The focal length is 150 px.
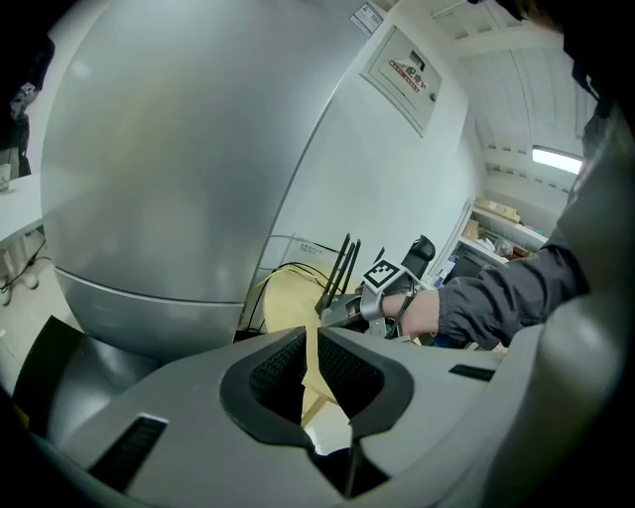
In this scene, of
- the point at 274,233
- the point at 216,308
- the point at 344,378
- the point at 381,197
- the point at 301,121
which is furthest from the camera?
the point at 381,197

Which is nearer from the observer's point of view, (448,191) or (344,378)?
(344,378)

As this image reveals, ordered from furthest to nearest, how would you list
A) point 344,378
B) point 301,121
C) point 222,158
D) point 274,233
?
point 274,233
point 301,121
point 222,158
point 344,378

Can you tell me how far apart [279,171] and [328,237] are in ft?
1.65

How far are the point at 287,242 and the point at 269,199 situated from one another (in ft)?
1.35

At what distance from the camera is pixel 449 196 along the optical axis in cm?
121.5

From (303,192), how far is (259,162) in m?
0.39

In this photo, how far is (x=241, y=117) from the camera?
0.17 metres

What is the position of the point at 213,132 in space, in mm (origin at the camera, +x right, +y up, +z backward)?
(-147, 171, -160)

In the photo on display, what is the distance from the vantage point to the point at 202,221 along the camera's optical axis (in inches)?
8.49

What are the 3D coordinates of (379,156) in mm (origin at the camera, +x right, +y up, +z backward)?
(308, 439, -608)

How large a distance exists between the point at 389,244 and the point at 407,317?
2.544 ft

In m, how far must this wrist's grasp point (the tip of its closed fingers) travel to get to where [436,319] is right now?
0.18

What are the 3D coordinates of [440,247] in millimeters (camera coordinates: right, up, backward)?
(1558, 16, -1534)

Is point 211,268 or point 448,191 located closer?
point 211,268

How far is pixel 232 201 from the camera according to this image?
0.23 meters

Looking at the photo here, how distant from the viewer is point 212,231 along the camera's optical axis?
0.23 metres

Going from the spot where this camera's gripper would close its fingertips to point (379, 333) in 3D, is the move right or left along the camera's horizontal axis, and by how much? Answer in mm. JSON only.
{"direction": "right", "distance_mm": 85}

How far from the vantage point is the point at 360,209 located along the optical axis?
704mm

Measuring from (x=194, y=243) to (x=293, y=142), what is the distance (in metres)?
0.25

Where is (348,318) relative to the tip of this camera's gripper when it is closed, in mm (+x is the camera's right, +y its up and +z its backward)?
(52, -69, -133)

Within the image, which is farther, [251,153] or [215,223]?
[215,223]

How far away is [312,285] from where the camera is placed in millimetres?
510

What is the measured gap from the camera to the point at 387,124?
0.54m

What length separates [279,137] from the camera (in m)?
0.21

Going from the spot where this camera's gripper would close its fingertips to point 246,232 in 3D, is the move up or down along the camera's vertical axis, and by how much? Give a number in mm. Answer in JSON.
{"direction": "up", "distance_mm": 84}

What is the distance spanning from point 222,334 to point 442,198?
73.84 inches
